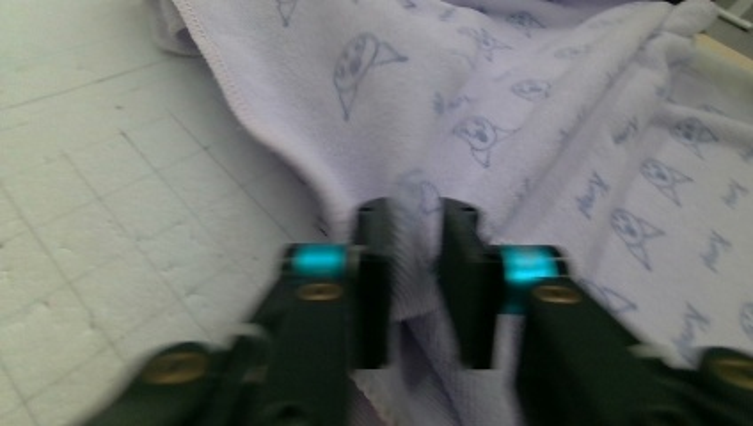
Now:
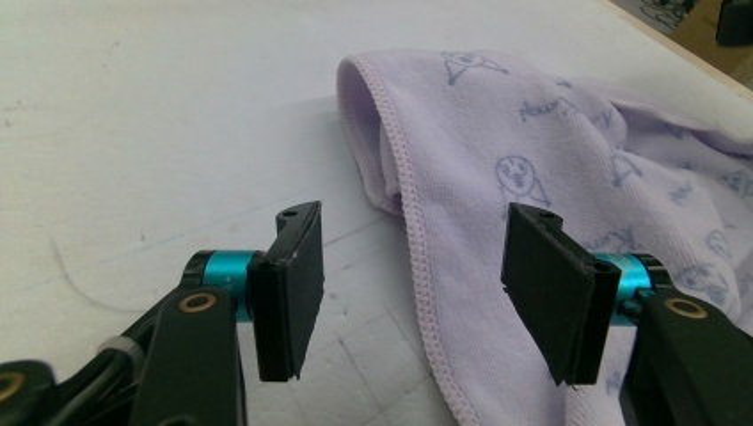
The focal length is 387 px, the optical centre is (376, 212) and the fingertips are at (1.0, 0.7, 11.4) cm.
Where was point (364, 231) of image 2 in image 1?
[152, 67]
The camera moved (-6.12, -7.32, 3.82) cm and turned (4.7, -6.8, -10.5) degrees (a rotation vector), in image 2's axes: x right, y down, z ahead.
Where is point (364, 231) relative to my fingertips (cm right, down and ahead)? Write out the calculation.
In image 1: (152, 67)
Lens distortion: small
Corrected for the turn = (152, 67) rotated by (-4.7, 6.8, 10.5) degrees = (239, 78)
Shift in y = 78 − 231 = -153 px
Pixels from centre = 78 − 212 = -134 px
Depth = (focal length × move down − pixels from centre × move ahead) / shift = (387 × (-7.32) − (-134) × 3.82) / (-153) = (-2832.84 − (-511.88)) / (-153) = -2320.96 / (-153) = 15.2 cm
Right of the camera = (x − centre x) × depth / focal length = (364 − 376) × 15.2 / 387 = -0.5 cm
Down from the camera = (y − centre y) × depth / focal length = (231 − 212) × 15.2 / 387 = 0.7 cm
From the fingertips = (right, down, depth) − fingertips = (-0.5, 0.7, 15.2) − (1.0, 0.7, 11.4) = (-1.5, 0.0, 3.8) cm
Between the fingers? no
